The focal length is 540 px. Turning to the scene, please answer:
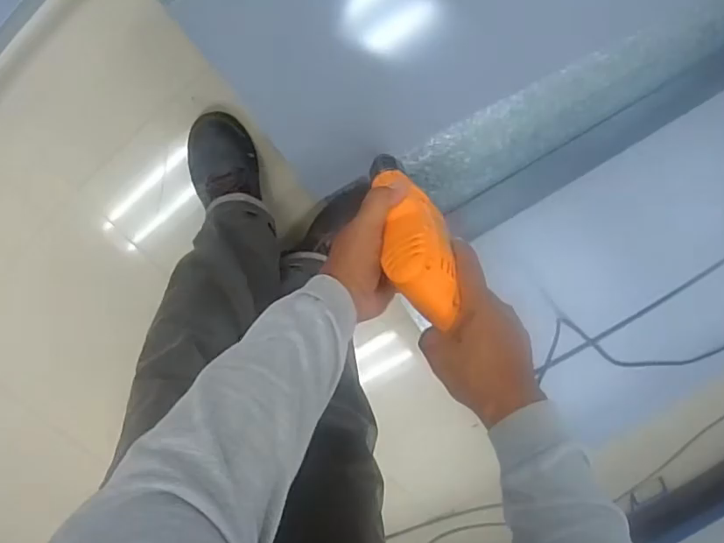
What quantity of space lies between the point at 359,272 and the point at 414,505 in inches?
49.33

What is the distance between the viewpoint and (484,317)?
1.462 feet

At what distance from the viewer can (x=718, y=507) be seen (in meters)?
1.470

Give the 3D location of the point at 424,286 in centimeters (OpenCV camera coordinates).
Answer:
(5.4, 1.3, 46.4)

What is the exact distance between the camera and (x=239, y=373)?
1.215 feet

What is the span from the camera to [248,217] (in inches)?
31.11

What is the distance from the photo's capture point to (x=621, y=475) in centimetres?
136.4

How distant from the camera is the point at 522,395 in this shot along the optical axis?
0.418m

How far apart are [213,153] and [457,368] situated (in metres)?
0.552

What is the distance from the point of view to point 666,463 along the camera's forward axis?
1.378 meters

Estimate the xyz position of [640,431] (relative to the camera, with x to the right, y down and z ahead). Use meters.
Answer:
(0.784, 0.414, 1.304)

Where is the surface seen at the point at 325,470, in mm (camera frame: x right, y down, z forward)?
(-35, 207, 538)

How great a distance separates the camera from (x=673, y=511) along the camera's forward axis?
59.05 inches

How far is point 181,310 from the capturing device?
64.7 cm
